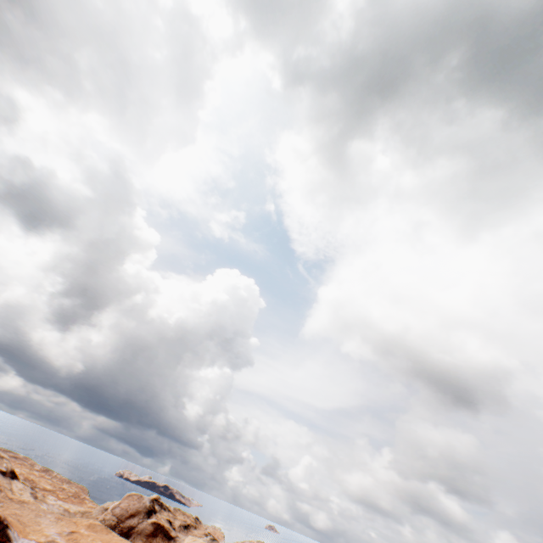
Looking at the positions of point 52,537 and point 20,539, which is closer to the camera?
point 20,539

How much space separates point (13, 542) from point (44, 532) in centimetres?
508

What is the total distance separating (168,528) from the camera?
3688 centimetres

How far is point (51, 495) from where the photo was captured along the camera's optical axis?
136ft

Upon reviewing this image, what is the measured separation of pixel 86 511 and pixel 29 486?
1419 cm

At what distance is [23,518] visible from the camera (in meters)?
23.3

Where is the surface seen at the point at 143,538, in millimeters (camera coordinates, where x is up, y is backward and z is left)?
(-35013, -35625, 16755)

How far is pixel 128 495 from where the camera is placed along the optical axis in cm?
4109

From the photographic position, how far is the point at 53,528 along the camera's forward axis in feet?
77.5

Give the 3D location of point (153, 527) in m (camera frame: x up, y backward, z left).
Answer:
(-34.54, -36.66, 15.98)

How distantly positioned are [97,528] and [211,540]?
17.9 metres

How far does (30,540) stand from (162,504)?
33276 mm

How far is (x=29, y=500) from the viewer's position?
27.2m

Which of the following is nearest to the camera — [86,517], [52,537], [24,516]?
[52,537]

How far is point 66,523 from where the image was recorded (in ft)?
82.2

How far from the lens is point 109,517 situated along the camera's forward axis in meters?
38.2

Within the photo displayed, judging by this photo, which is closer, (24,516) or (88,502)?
(24,516)

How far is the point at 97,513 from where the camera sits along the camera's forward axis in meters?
39.3

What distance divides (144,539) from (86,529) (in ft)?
49.2

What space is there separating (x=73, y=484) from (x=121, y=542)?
1326 inches

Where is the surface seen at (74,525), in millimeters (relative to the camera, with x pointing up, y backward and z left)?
(-23472, -25078, 18221)

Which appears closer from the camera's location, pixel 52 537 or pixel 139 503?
pixel 52 537

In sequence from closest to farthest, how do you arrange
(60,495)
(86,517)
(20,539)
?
(20,539), (86,517), (60,495)
